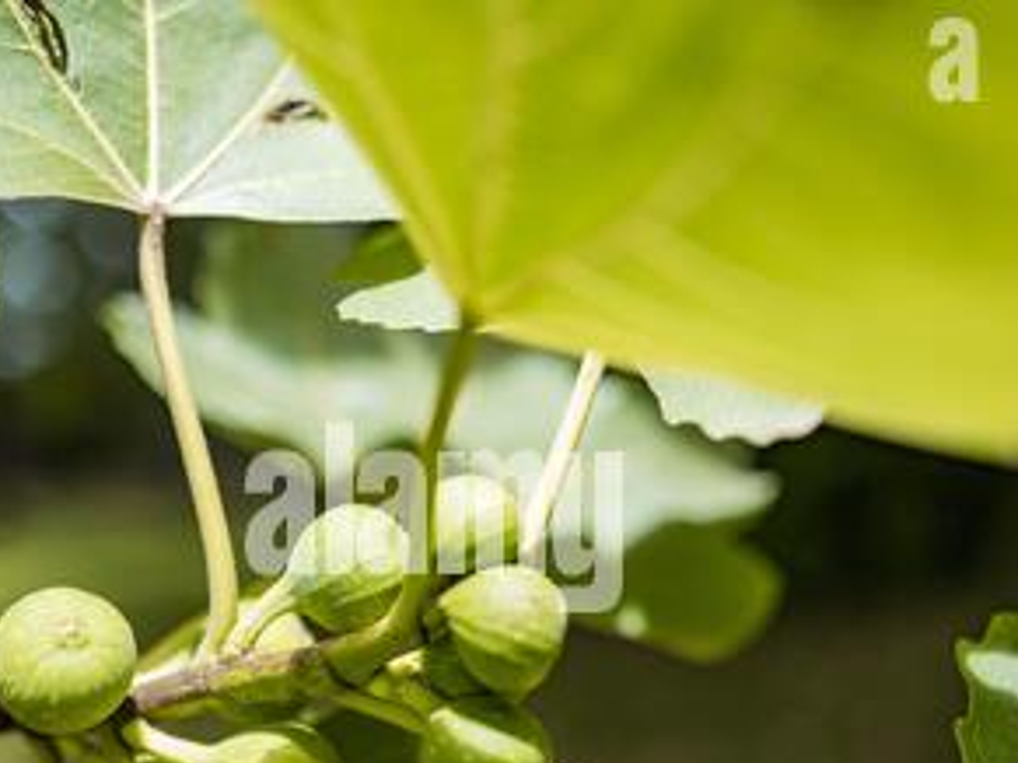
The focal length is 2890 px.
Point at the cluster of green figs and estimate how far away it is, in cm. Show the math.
Pixel: (281, 715)
Edge pixels: (15, 715), (561, 645)
Size in pixels = sqrt((561 - 15)**2 + (715 - 645)**2) = 550 px
Real size ~ 8.9 cm
Depth = focal length * real size / size in pixels = 2890 * 8.9 / 550 = 46.8 cm
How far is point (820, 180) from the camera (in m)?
0.330
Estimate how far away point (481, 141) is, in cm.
36.3
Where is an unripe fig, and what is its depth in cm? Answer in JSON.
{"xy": [61, 659], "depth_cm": 46.9}
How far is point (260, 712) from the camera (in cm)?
48.4
